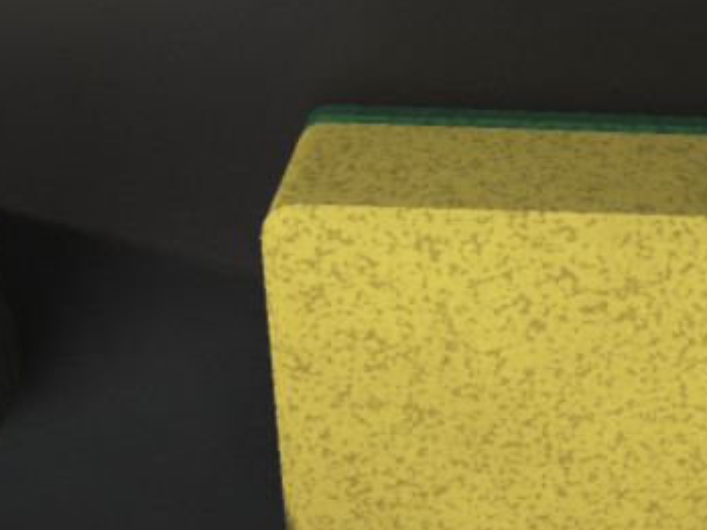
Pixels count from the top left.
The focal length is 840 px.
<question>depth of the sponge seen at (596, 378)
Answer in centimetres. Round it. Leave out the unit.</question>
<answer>9</answer>
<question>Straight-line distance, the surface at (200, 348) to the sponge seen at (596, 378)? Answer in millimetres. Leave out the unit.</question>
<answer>65</answer>
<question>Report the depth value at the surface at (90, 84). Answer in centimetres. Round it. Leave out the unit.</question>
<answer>11</answer>
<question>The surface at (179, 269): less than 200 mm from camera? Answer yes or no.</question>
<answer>Yes.</answer>
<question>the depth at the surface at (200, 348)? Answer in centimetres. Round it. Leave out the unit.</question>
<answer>13</answer>
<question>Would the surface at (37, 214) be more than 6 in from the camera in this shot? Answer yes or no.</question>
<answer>No.</answer>
